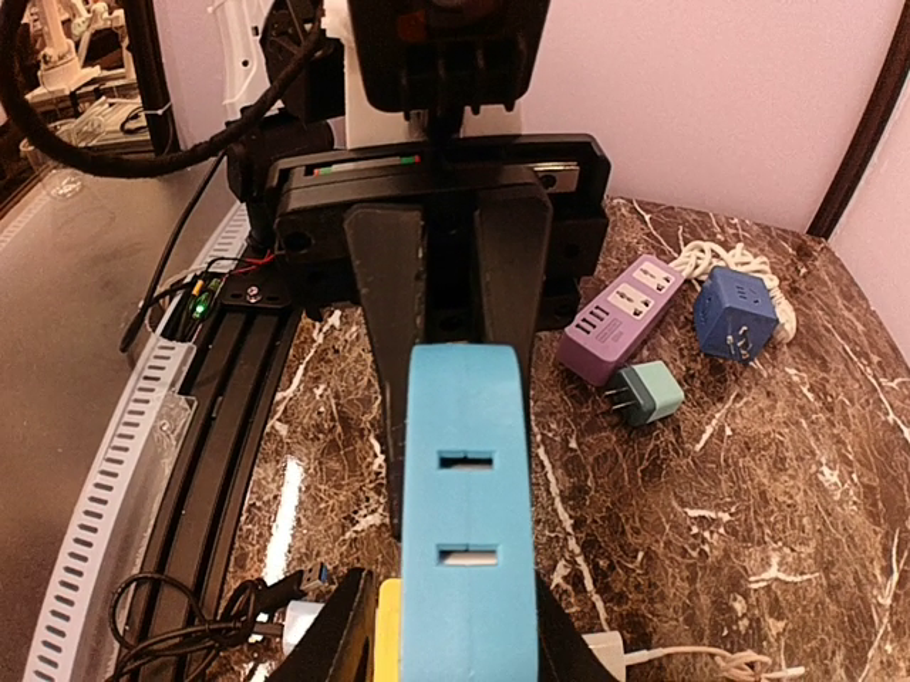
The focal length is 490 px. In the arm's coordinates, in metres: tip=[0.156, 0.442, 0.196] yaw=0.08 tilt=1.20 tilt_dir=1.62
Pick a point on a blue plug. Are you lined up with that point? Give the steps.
Blue plug: at (734, 309)
Where the gripper would land if lowered straight down: (443, 589)
Offset right in the picture: about 0.255 m
Offset up in the picture: about 0.240 m
Picture right, in the arm's axes = (cos(yaw), sin(yaw)) = (cos(0.08), sin(0.08)) = (0.997, 0.080)
Picture up, in the arm's axes = (-sin(yaw), cos(yaw)) = (-0.080, 0.997)
Move = offset right * picture right + offset up * picture up = 0.255 * (0.997, 0.080) + 0.240 * (-0.080, 0.997) = (0.235, 0.260) m
Target = tip + move = (0.156, 0.442) + (0.235, 0.260) = (0.391, 0.702) m
Length of the move = sqrt(0.235^2 + 0.260^2) = 0.350 m
Lined up (within 0.02 m)? 0.350 >= 0.02, so no
